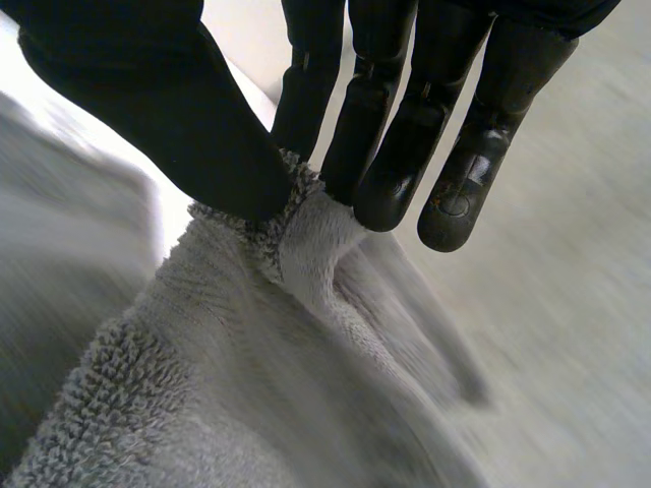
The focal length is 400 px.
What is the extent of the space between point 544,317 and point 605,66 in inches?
15.19

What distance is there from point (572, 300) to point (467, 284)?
0.14 m

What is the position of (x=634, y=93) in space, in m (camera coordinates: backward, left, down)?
(-0.562, -0.442, -0.209)

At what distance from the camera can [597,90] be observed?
1.926 feet

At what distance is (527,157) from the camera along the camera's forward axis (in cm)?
61.2

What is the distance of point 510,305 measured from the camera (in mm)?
570

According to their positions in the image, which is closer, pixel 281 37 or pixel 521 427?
pixel 521 427

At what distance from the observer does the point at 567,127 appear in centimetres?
59.5

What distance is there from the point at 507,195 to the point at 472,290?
0.509 ft

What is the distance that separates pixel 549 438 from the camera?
506 mm

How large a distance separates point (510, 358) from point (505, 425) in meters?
0.09

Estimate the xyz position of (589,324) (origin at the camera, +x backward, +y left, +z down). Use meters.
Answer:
(-0.517, -0.349, 0.110)

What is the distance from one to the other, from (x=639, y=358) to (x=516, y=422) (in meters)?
0.17

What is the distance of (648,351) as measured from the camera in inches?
18.94

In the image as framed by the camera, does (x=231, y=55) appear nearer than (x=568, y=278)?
No

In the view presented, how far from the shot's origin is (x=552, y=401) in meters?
0.52

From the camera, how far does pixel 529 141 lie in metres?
0.62

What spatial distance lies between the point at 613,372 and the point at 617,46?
0.47 metres

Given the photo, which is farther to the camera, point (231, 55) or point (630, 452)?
point (231, 55)

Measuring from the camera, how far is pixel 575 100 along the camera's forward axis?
1.966ft

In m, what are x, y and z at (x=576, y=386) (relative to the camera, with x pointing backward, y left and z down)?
(-0.507, -0.325, 0.187)
